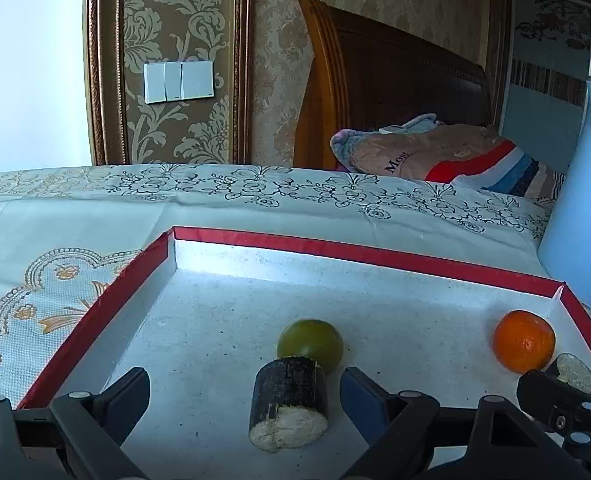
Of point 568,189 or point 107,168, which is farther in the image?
point 107,168

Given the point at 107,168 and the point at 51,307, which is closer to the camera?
the point at 51,307

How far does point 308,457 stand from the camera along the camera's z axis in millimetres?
152

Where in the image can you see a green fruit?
[310, 346]

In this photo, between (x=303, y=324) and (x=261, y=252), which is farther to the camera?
(x=261, y=252)

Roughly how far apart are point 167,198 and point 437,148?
987 mm

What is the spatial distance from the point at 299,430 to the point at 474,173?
1.126m

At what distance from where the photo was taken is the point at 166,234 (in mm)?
252

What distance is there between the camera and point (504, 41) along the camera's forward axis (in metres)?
2.441

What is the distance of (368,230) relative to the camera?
1.206 feet

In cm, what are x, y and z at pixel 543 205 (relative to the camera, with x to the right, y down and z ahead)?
(42.4, -7.0, 55.4)

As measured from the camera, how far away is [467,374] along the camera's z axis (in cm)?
20.5

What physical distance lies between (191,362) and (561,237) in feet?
1.203

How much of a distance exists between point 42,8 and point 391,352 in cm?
79.6

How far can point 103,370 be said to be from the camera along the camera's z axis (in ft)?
0.568

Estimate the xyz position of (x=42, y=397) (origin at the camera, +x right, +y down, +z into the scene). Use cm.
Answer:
(-10.7, 6.6, 12.8)

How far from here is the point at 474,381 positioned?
201mm

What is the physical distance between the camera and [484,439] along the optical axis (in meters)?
0.070

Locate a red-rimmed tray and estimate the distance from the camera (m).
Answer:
(198, 235), 0.261 m
